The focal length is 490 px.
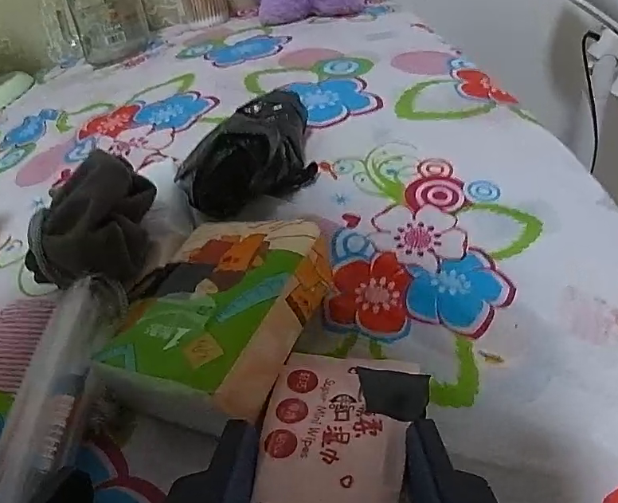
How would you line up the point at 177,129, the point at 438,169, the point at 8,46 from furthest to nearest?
the point at 8,46
the point at 177,129
the point at 438,169

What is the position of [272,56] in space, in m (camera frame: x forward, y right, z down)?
(0.408, -0.033, -0.173)

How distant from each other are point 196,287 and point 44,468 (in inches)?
2.86

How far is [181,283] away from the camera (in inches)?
6.08

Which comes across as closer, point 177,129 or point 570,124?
point 177,129

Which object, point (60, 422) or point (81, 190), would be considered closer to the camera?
point (60, 422)

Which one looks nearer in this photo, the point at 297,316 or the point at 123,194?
the point at 297,316

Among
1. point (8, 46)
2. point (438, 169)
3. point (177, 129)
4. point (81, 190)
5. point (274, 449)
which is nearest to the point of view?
point (274, 449)

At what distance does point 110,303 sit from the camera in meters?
0.158

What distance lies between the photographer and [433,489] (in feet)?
0.282

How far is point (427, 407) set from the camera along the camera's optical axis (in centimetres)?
12.4

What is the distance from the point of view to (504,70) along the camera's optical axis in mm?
714

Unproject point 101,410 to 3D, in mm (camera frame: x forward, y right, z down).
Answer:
(148, -71, 51)

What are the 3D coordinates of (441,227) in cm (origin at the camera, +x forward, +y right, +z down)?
(19.5, 5.4, -1.0)

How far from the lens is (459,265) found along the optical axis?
0.177 m

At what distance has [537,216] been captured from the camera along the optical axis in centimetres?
19.3

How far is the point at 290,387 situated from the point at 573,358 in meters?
0.089

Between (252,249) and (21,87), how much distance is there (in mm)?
578

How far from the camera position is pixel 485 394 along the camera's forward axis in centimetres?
13.3

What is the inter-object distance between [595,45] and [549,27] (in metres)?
0.150

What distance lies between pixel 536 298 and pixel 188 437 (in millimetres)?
125

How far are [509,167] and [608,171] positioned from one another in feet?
2.688

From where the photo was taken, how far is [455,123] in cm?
26.5
